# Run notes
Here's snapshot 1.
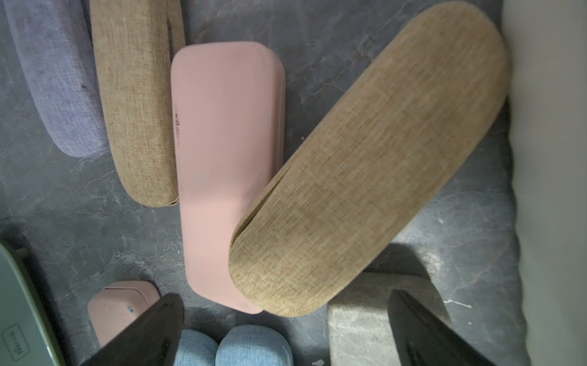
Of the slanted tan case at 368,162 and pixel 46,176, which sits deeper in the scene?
Pixel 46,176.
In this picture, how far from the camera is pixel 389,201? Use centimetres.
9.5 cm.
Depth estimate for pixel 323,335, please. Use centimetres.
17.6 cm.
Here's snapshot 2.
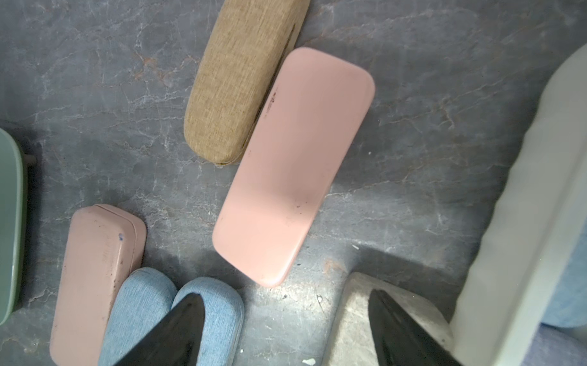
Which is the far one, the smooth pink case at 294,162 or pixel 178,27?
Pixel 178,27.
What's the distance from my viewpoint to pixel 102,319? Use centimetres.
20.3 cm.
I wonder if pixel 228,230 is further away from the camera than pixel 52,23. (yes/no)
No.
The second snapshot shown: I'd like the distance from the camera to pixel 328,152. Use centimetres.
14.8 cm.
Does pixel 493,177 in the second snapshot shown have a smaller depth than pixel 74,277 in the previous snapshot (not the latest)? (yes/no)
Yes.
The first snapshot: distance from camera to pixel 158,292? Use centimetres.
21.7 cm.
